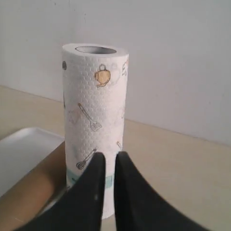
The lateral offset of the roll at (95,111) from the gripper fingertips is 1.9 cm to the left.
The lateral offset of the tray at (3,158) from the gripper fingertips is 20.3 cm to the left.
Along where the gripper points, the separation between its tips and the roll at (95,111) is 15.9 cm.
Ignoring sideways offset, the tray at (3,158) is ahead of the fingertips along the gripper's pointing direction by 29.1 cm.
